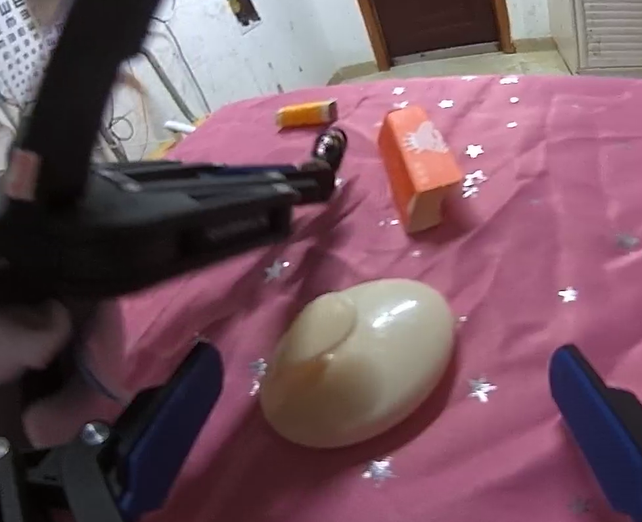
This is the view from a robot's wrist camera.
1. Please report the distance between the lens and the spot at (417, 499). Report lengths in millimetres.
Close to 105 mm.
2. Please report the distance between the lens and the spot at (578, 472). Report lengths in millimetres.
Close to 89 mm.
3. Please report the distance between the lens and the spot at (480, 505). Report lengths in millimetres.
Close to 96 mm.
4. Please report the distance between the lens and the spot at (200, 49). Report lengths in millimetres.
Close to 1393 mm.
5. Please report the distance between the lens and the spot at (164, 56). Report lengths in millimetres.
Close to 1226 mm.
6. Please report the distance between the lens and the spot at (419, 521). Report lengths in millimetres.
Close to 100 mm.
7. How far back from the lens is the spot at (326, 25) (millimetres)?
About 2350 mm from the camera.
